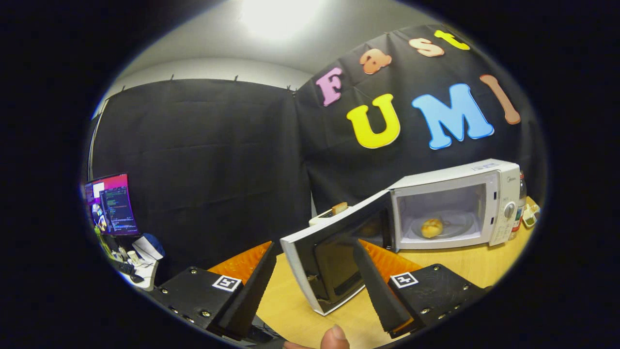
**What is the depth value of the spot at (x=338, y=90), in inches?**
35.1in.

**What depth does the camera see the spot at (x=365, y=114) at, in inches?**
30.4in.

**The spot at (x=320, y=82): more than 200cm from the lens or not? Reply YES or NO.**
NO.

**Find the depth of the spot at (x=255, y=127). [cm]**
95.3cm.

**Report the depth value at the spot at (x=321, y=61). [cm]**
193.7cm.

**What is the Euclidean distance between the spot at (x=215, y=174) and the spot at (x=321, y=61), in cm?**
263.2cm.

